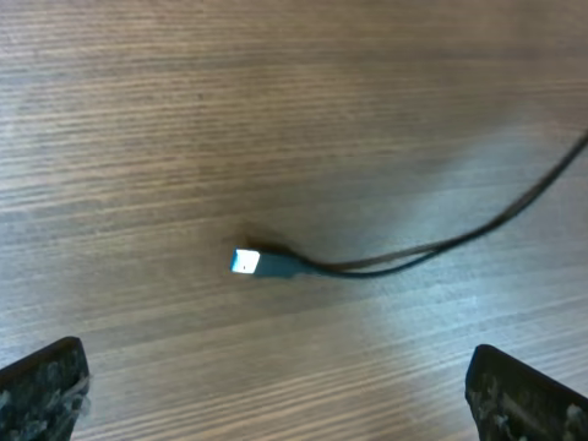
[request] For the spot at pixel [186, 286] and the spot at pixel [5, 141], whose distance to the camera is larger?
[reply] the spot at pixel [186, 286]
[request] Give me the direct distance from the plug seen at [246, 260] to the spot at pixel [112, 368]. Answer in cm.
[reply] Roughly 9.2 cm.
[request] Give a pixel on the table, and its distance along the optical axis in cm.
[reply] [74, 146], 16.7 cm
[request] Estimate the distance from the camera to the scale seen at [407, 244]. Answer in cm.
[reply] This photo doesn't show any scale.
